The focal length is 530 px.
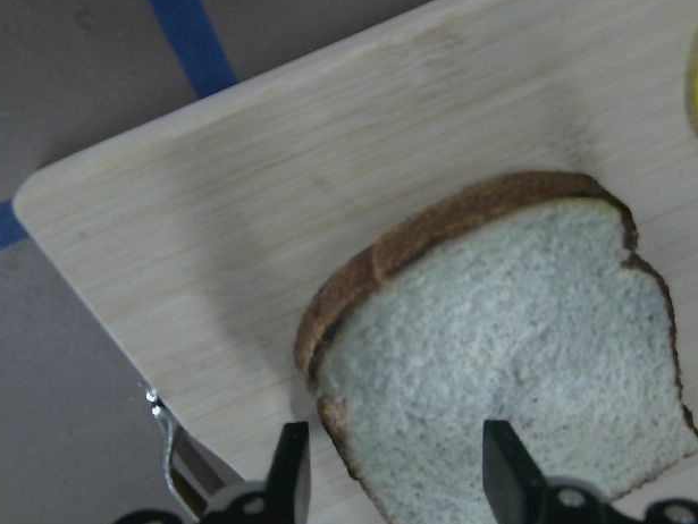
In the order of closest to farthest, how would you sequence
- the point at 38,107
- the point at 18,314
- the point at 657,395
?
the point at 38,107 < the point at 18,314 < the point at 657,395

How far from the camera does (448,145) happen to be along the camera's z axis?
0.12m

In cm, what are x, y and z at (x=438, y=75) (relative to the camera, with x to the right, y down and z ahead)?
(2.0, -4.1, 11.6)

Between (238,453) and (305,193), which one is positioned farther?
(238,453)

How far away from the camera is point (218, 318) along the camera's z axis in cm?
13.3

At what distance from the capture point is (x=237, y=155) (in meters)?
0.12

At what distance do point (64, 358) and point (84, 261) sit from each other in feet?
0.14

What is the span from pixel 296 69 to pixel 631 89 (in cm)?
8.1

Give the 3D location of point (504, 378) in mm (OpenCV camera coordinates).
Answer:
(44, 33, 149)

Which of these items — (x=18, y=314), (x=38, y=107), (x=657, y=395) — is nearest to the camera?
(x=38, y=107)

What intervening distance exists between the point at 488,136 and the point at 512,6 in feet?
0.09

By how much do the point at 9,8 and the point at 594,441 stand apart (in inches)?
7.70

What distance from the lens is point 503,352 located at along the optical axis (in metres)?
0.14

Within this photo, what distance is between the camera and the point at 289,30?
0.12m

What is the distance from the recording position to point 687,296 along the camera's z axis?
16.7 cm

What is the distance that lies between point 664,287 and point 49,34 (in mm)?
163

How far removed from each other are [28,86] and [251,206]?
53mm

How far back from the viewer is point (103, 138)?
0.12 m

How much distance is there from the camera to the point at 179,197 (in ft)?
0.39

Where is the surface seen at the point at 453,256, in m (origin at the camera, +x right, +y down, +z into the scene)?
(0.025, -0.001, 0.126)

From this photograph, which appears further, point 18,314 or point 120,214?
point 18,314

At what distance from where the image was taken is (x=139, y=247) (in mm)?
121

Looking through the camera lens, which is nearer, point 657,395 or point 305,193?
point 305,193
